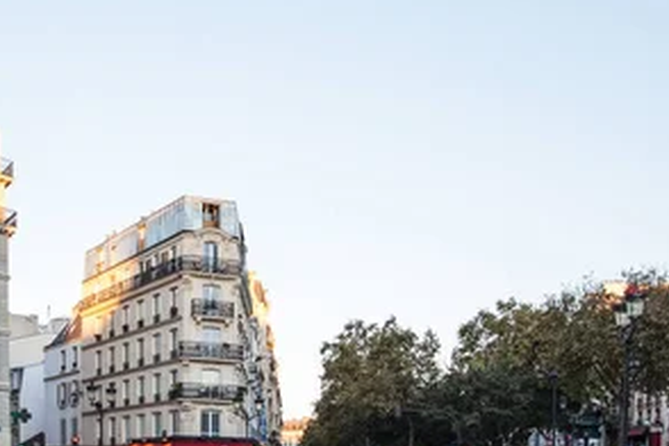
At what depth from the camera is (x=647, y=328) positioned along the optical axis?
155 feet

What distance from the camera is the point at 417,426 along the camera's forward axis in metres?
75.9

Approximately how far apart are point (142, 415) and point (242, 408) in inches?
277

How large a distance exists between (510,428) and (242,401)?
1898 centimetres

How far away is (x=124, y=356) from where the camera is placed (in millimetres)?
72957

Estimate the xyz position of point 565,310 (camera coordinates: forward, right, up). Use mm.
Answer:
(53752, 11530, -4449)

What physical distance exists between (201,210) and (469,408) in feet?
70.7

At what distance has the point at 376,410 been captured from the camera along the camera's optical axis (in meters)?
77.7

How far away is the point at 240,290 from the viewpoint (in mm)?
72182

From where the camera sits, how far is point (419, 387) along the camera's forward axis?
78.1 meters

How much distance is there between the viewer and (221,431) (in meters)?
65.5

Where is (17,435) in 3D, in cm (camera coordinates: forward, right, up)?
(7445, -2328, -1558)

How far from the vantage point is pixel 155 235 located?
71858 millimetres

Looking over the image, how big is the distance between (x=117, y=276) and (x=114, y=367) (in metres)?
7.39

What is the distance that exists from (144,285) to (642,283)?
1353 inches

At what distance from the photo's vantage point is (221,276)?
6711cm

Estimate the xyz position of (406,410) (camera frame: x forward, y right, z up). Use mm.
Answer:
(67196, 4567, -12043)
